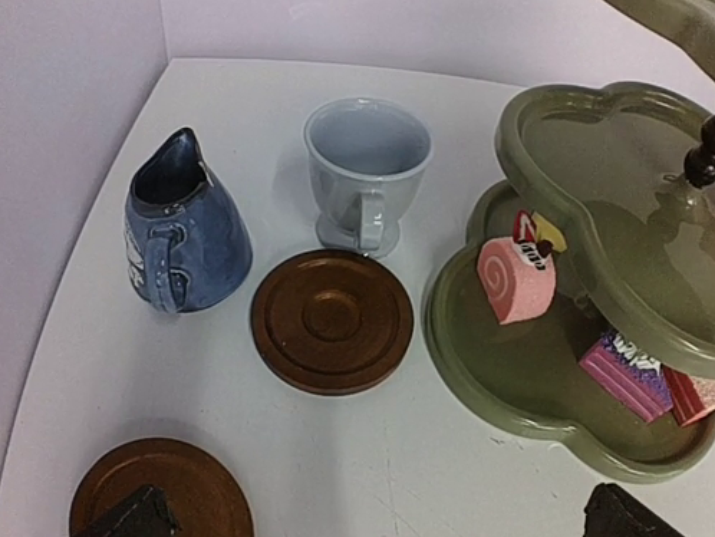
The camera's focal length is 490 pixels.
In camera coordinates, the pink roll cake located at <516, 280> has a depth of 312 millimeters.
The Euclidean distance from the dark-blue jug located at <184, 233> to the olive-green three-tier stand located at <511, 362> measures 228 millimeters.
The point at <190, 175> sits 307 millimeters from the camera.
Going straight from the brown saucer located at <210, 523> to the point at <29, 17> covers 337 millimeters.
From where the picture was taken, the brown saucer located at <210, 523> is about 239 millimeters away.
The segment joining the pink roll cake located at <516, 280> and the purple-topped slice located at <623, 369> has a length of 99 millimeters.
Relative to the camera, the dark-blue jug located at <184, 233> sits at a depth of 283 millimeters.
